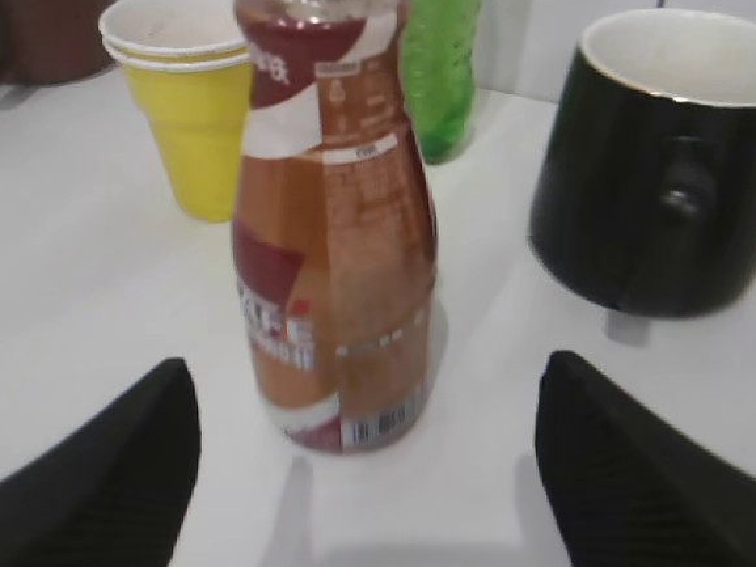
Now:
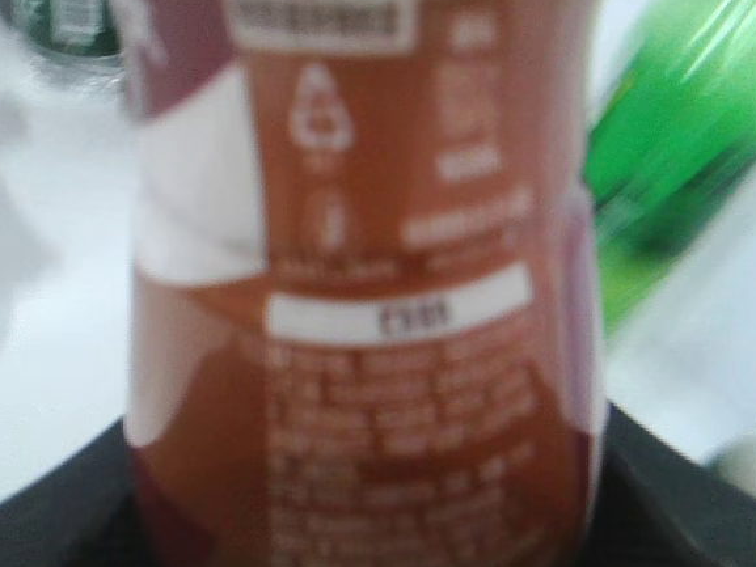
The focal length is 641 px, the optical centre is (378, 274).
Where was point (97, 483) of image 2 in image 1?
on the gripper
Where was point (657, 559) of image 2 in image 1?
on the gripper
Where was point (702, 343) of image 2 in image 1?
[496, 166]
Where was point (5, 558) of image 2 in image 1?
on the gripper
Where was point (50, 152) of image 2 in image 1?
out of view
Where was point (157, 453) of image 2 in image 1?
on the gripper
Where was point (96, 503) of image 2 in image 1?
on the gripper
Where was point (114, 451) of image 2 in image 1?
on the gripper
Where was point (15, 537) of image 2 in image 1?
on the gripper
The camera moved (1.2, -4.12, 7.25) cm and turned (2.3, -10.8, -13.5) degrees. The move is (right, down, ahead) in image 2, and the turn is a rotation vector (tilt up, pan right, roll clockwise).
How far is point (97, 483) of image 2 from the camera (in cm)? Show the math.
Match in image 1: it moves with the camera, so can't triangulate
Depth by eye ≈ 7.8 cm
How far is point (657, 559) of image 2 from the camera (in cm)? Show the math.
Match in image 1: it moves with the camera, so can't triangulate
Depth by eye ≈ 7.1 cm
